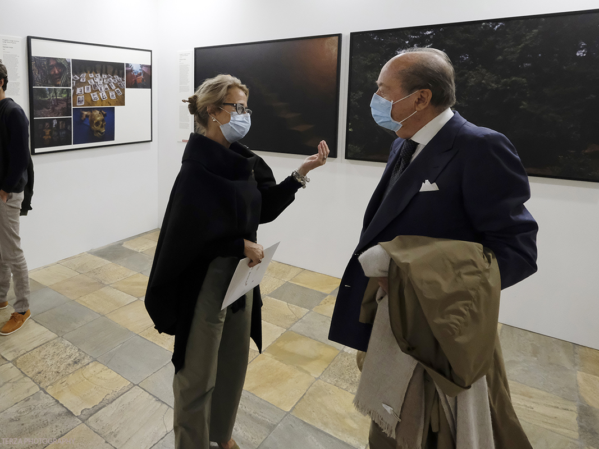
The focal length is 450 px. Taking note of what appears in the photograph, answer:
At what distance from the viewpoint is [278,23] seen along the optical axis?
4.73m

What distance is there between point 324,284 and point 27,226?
3.16m

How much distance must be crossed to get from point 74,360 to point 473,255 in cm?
294

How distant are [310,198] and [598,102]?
267 centimetres

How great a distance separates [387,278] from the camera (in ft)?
4.75

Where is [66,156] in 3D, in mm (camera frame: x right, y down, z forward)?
(-2561, -750, 4909)

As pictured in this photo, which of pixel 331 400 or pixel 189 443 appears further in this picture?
pixel 331 400

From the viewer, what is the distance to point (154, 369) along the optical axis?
311 centimetres

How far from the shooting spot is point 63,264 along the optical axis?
4970 millimetres

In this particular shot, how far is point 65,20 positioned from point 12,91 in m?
0.98

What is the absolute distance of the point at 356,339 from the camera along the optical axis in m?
1.75

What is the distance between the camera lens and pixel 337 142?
455cm

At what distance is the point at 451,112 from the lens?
1666 mm

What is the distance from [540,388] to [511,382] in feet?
0.58

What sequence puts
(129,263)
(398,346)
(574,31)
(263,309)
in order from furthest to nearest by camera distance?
(129,263)
(263,309)
(574,31)
(398,346)

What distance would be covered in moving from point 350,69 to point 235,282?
10.1 feet

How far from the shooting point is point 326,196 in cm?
477

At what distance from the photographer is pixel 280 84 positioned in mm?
4748

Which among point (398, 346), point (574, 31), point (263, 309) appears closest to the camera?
point (398, 346)

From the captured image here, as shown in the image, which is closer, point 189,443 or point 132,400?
point 189,443

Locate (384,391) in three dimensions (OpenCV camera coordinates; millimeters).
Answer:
(286, 561, 1517)

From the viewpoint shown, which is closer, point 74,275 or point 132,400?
point 132,400

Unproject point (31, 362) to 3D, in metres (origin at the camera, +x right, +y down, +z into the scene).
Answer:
(-1.87, 0.97, 3.12)
